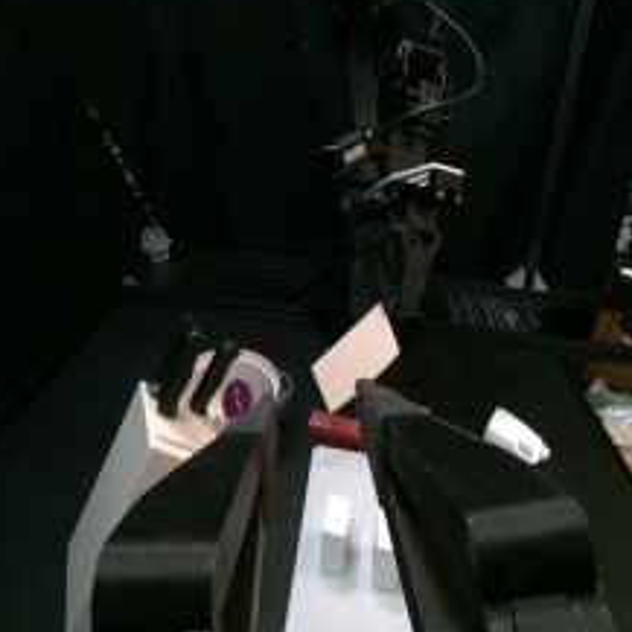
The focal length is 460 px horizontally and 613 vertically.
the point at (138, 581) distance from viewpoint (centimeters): 6.8
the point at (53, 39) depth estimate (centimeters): 63.1
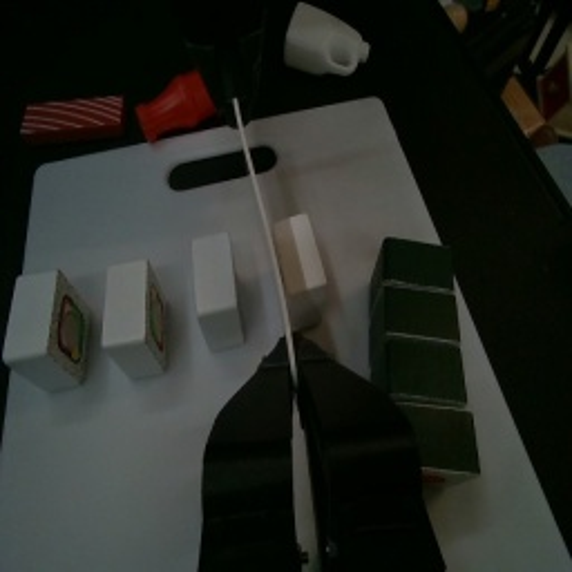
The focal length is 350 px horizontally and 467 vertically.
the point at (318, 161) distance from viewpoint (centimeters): 30.0
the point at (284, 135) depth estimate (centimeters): 31.2
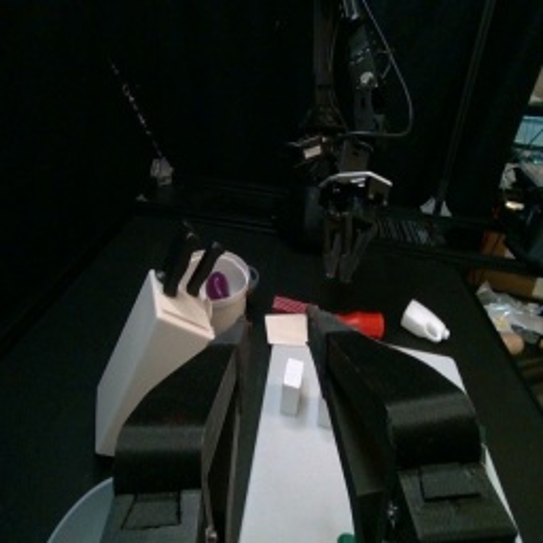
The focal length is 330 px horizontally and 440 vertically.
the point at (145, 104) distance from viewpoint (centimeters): 85.1
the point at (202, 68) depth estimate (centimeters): 85.7
